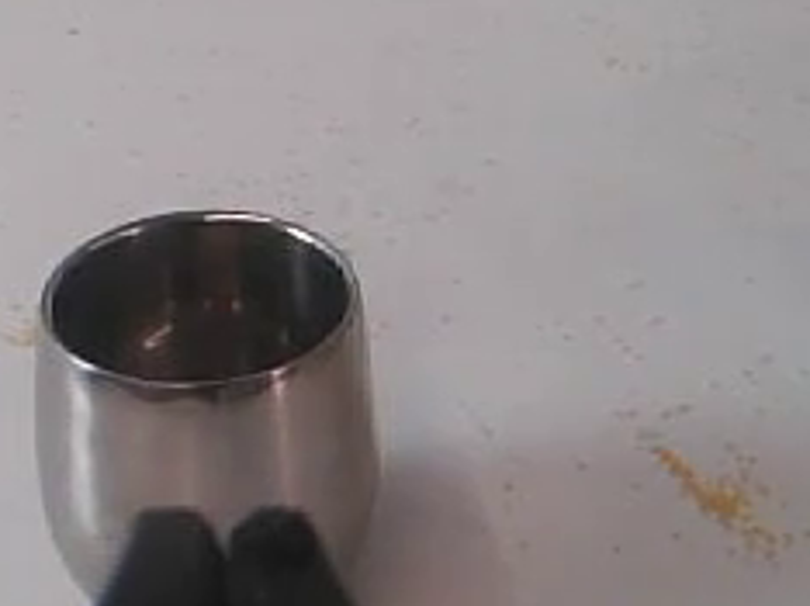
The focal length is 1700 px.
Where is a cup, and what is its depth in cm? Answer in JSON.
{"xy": [140, 431], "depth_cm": 33.1}
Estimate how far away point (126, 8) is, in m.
0.676
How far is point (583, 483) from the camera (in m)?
0.408
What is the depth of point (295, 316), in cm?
37.1
